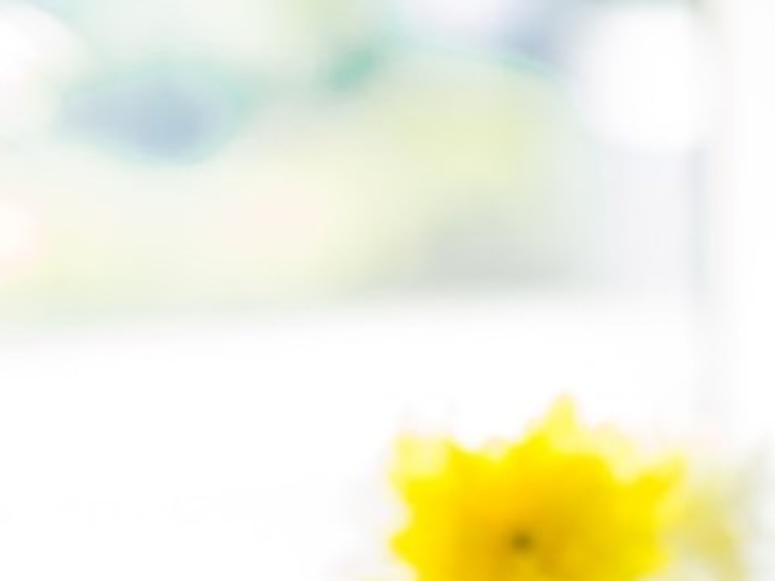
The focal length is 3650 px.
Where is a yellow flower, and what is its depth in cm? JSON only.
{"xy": [532, 526], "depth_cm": 73.2}
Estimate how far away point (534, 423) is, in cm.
73.5
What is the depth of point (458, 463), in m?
0.730
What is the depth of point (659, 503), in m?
0.734
